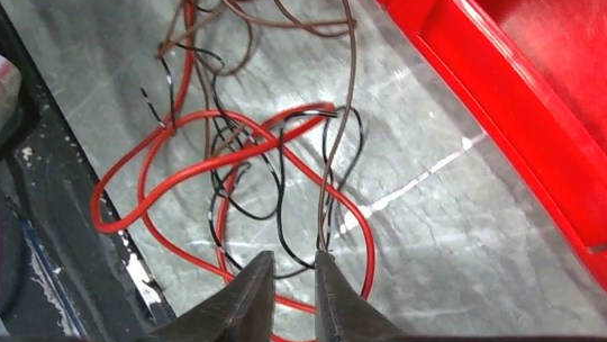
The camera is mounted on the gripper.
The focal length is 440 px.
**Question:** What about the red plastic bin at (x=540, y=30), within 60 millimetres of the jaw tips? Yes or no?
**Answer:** no

